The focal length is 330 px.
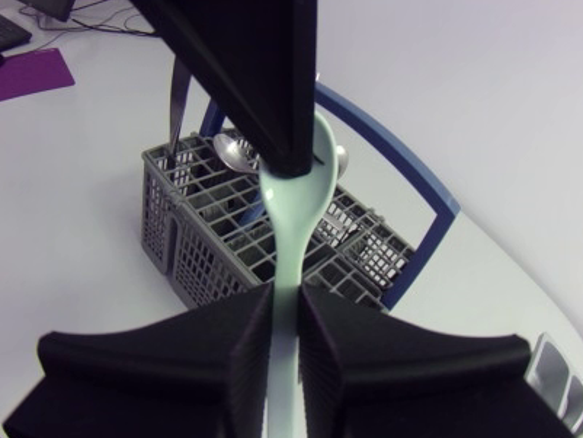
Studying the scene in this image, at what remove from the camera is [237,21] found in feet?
0.22

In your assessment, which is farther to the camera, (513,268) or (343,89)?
(343,89)

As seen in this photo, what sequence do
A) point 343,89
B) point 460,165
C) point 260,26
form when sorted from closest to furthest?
point 260,26, point 460,165, point 343,89

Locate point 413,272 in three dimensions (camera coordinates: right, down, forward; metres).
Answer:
(0.080, 0.036, 0.206)

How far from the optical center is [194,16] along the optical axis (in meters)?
0.07

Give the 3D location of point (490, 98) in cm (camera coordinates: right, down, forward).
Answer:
(40.3, -23.8, 54.7)

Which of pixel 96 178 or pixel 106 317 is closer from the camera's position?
pixel 106 317

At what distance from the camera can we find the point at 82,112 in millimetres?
447

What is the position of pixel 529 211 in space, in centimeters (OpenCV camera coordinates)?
(49.6, -0.9, 55.9)

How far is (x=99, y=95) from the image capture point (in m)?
0.50

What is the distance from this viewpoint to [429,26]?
57.4cm

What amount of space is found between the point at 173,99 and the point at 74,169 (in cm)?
24.1

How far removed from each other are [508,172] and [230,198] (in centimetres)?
59.4

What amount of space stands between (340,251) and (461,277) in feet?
1.12

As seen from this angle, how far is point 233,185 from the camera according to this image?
10.42 inches

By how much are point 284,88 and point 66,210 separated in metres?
0.35

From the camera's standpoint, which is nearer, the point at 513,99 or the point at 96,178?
the point at 96,178

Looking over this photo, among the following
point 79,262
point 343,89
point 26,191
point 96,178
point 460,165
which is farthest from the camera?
point 343,89

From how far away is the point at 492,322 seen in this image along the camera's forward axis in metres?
0.43

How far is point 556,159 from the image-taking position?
490mm

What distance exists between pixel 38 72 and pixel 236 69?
0.71 meters

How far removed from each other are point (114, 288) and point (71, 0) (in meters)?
0.77

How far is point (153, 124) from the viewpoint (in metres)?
0.49
